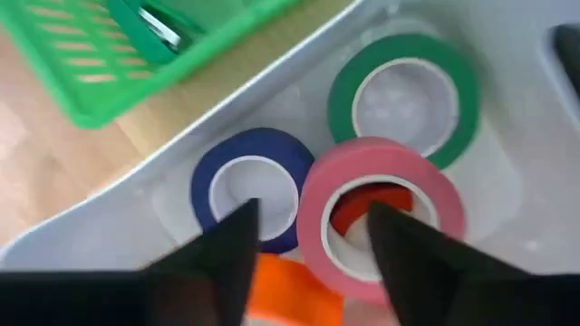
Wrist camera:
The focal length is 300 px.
How far must I push the gripper forward so the fingertips line up with the green roll seen at 404,95, in m? Leave out the unit.
0.030
How far should you strafe to line up with the green roll seen at 404,95, in m? Leave out the unit. Count left as positive.
-0.038
Tell me how far into the scene the pink tape roll seen at 314,214 sits, measured from the camera. In m, please. Leave out the unit.
0.108
